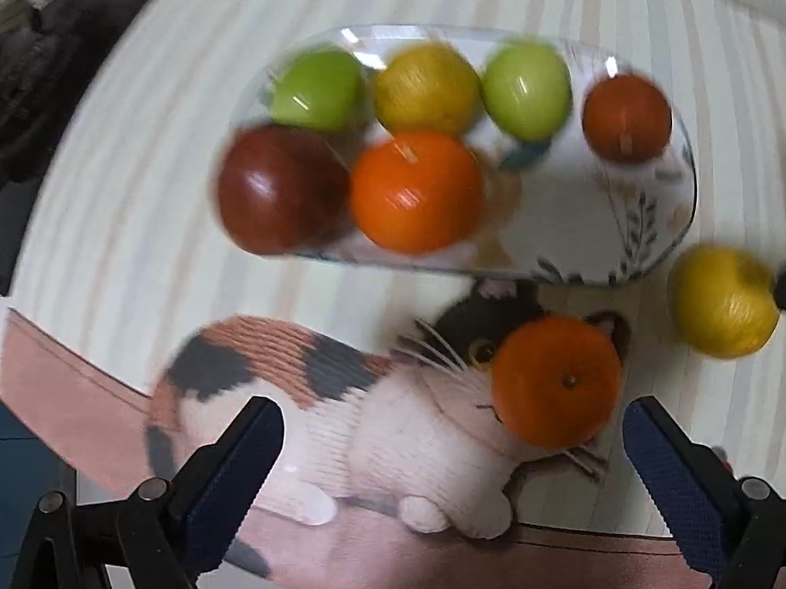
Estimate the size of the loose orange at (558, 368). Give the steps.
Physical size ≈ 6.1 cm
Opposite edges: (533, 446), (576, 317)
Apparent size = √((576 - 533)² + (446 - 317)²) = 136 px
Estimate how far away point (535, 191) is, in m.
0.233
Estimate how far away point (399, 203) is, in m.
0.179
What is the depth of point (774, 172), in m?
0.249
